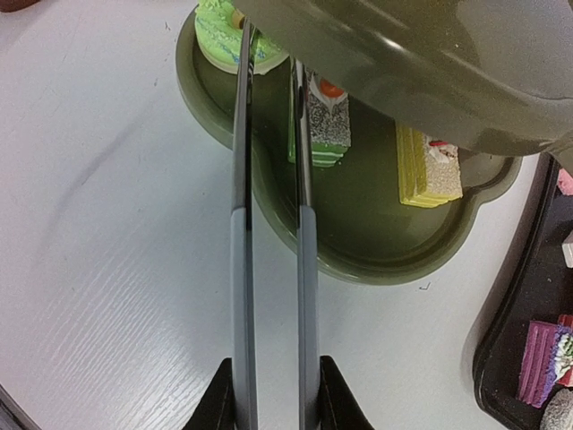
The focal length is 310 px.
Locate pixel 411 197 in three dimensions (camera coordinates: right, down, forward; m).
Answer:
(0.078, -0.011, 0.173)

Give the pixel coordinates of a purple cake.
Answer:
(541, 363)

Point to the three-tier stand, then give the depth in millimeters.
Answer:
[357, 242], 177 millimeters

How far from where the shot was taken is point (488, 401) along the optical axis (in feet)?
0.518

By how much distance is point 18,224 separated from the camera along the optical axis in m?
0.150

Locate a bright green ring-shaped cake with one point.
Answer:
(219, 31)

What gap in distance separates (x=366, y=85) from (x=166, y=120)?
0.154 meters

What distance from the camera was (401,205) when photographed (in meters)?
0.187

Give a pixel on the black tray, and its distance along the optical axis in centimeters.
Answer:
[519,305], 19.6 centimeters

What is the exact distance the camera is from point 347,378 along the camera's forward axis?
0.168 metres

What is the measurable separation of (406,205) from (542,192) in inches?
6.71

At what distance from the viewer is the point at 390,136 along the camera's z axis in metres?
0.195

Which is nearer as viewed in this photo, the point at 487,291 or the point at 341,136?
the point at 341,136

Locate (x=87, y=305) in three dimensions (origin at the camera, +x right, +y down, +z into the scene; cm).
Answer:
(-11.3, 5.3, 15.1)

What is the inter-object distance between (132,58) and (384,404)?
29.0cm

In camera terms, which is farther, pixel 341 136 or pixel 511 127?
pixel 341 136

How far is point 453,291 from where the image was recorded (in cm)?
18.9

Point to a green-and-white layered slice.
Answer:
(321, 130)

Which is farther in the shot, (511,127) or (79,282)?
(79,282)

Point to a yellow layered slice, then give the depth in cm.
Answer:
[427,162], 15.8 cm

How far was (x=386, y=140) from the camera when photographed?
7.63 inches

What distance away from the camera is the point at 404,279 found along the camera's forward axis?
0.168 meters

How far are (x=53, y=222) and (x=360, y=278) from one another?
187 mm
